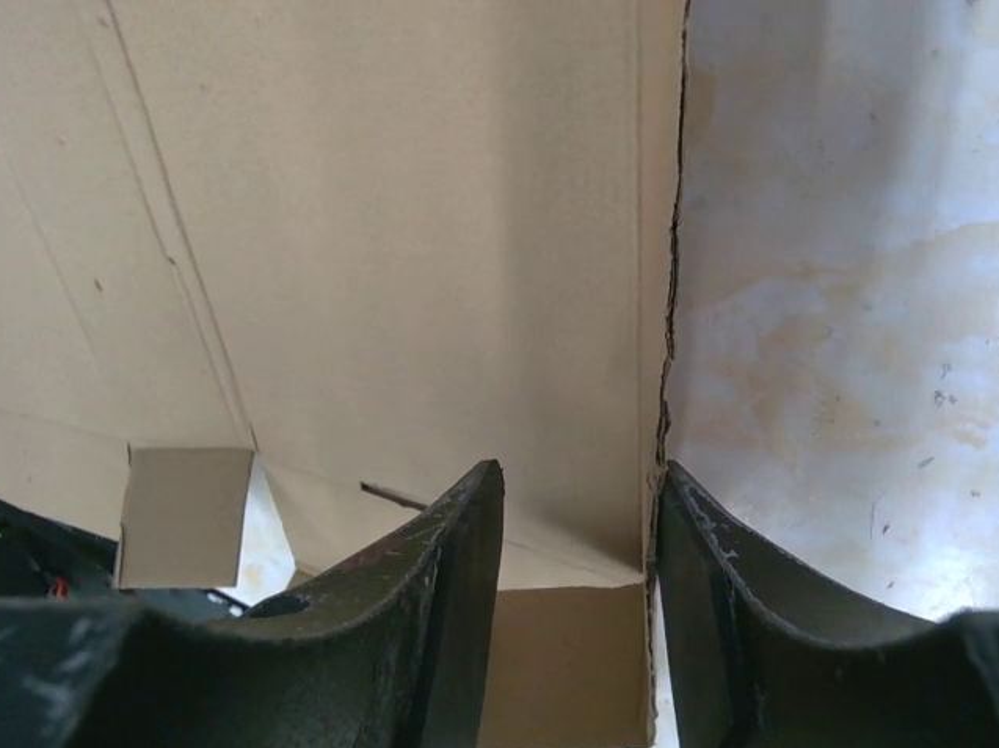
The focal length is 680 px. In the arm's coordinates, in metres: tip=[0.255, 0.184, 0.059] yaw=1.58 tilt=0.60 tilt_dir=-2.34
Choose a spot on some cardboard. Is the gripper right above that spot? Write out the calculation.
Cardboard: pixel (303, 210)
Going straight down, the gripper lands at: (655, 388)
Gap right in the image ≈ -0.118 m
Gap up in the image ≈ 0.037 m
Image right, in the arm's axes = (cos(yaw), sin(yaw)) = (cos(1.58), sin(1.58)) = (-0.009, 1.000)
Image up, in the arm's axes = (-sin(yaw), cos(yaw)) = (-1.000, -0.009)
Move = gap right × image right + gap up × image up = -0.118 × (-0.009, 1.000) + 0.037 × (-1.000, -0.009) = (-0.036, -0.118) m
Goal = tip + move = (0.255, 0.184) + (-0.036, -0.118) = (0.219, 0.066) m
Distance to move = √((-0.036)² + (-0.118)²) = 0.123 m
Lined up (within 0.02 m)? 0.123 ≥ 0.02, so no
